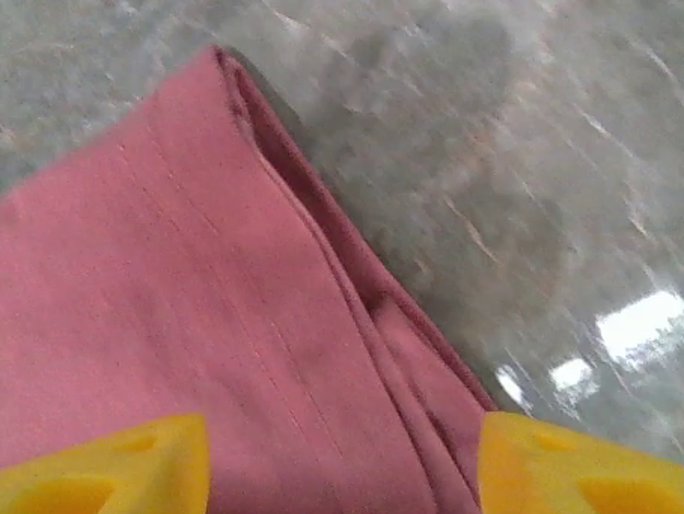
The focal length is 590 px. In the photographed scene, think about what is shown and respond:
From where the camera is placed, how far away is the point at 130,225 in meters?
0.110

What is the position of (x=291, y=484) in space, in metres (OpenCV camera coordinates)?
(-0.010, 0.045, 0.120)

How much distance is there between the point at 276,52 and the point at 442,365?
70 mm

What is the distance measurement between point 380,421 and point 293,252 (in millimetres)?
37

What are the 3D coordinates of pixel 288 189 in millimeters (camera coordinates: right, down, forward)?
(-10, -13, 111)

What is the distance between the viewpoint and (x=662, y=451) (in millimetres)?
124

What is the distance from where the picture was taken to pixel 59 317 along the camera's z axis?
11.6 centimetres

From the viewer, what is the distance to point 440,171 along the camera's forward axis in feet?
0.371

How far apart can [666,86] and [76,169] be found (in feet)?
0.368

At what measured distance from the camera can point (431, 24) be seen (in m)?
0.105

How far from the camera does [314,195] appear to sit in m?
0.115

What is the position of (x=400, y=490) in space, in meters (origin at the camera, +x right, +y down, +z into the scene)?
(0.011, 0.045, 0.118)

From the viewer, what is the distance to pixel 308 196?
115 millimetres

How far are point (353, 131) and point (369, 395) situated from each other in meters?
0.051

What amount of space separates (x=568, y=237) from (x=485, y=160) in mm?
22

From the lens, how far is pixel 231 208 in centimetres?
10.8

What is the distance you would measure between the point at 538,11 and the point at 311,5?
1.63 inches

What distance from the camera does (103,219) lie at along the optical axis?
4.38 inches
